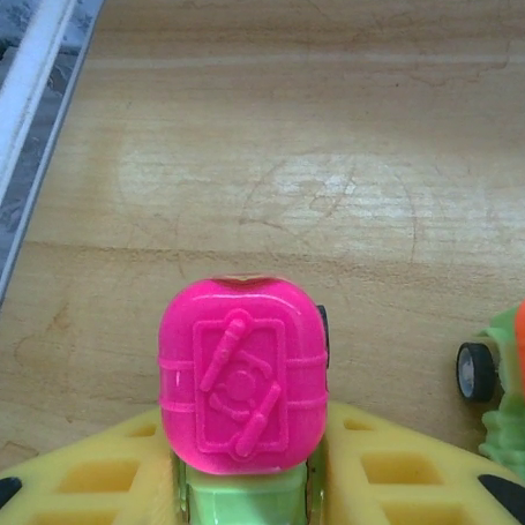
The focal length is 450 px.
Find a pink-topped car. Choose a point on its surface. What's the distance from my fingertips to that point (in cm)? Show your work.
Where the fingertips would meet: pixel (249, 428), depth ≈ 9.3 cm
Pink-topped car: pixel (244, 354), depth ≈ 6.5 cm
Forward = object depth - fingertip depth = 6.5 - 9.3 = -2.8 cm
Right of the fingertips ≈ -0.1 cm
Down from the fingertips ≈ -2.1 cm
Straight-line distance = sqrt(forward^2 + right^2 + down^2) = sqrt((-2.8)^2 + (-0.1)^2 + (-2.1)^2) = 3.5 cm
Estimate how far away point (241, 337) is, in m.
0.065
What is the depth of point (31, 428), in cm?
11.1
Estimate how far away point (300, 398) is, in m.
0.066
